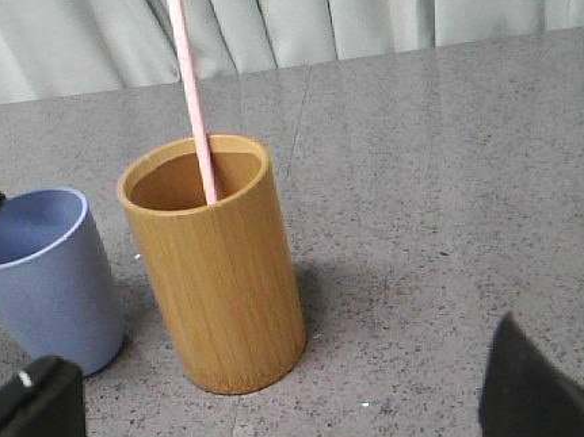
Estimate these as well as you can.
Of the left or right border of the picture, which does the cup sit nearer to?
left

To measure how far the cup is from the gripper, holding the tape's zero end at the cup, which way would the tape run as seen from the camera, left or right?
right

